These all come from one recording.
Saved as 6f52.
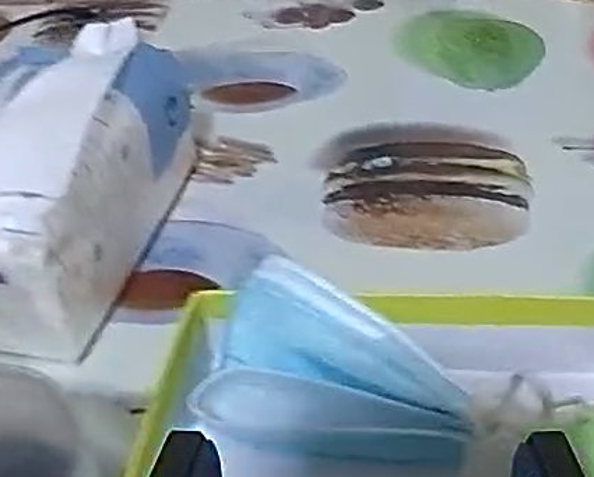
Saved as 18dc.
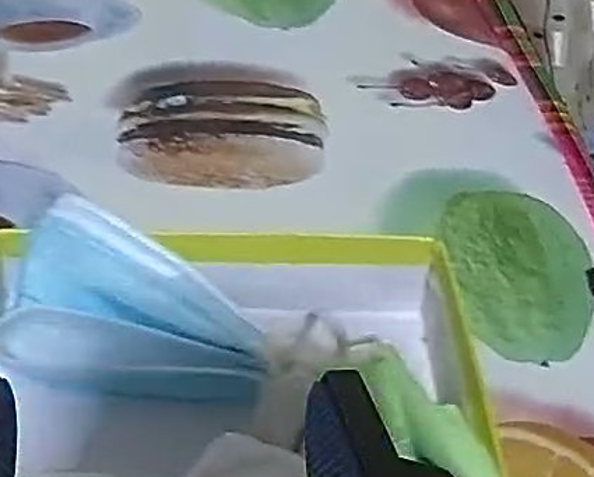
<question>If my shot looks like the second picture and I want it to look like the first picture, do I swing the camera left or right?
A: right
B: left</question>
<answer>B</answer>
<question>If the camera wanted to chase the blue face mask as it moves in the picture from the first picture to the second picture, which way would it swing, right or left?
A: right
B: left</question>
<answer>B</answer>
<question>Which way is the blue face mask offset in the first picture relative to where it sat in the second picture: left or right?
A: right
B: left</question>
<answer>A</answer>
